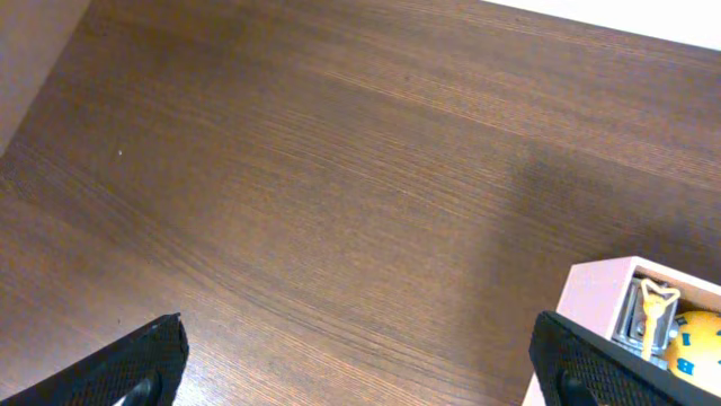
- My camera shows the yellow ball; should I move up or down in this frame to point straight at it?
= down
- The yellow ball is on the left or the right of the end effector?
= right
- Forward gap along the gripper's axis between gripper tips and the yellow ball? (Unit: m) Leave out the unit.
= 0.121
